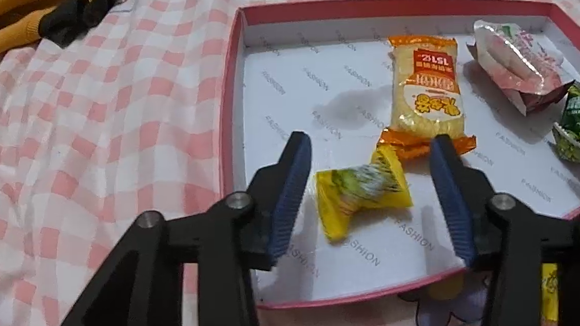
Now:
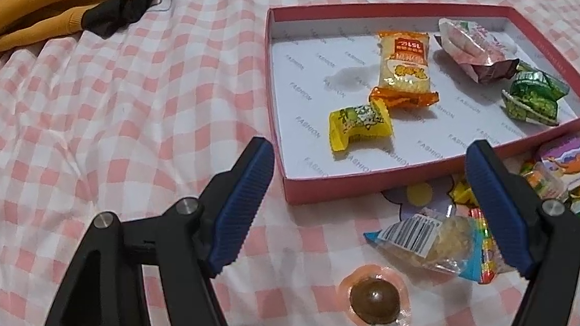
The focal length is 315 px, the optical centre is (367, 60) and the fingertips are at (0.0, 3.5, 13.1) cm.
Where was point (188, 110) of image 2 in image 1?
[130, 158]
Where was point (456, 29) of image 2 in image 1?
[498, 37]
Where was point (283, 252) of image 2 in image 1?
out of view
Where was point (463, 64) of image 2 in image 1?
[508, 90]
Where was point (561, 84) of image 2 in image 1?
out of view
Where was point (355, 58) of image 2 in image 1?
[357, 76]
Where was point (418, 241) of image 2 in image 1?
out of view
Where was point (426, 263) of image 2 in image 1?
out of view
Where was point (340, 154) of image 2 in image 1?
[336, 239]
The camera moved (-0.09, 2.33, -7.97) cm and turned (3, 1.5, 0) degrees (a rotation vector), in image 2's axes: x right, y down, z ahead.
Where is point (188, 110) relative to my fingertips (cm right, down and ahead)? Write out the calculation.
In image 1: (130, 158)
Lens distortion: too large to triangulate
Estimated depth ≈ 20.5 cm
Right of the camera ≈ -13.3 cm
Down from the camera ≈ 3.8 cm
From the fingertips = (right, down, depth) - fingertips = (-13.3, 3.8, 20.5) - (0.0, 3.5, 13.1) = (-13.3, 0.3, 7.4) cm
Between the fingers? no
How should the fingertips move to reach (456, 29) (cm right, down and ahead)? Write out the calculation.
In image 1: (498, 37)
Lens distortion: too large to triangulate
Estimated depth ≈ 27.7 cm
Right of the camera ≈ 8.1 cm
Down from the camera ≈ -2.8 cm
From the fingertips = (right, down, depth) - fingertips = (8.1, -2.8, 27.7) - (0.0, 3.5, 13.1) = (8.1, -6.3, 14.6) cm
Between the fingers? no
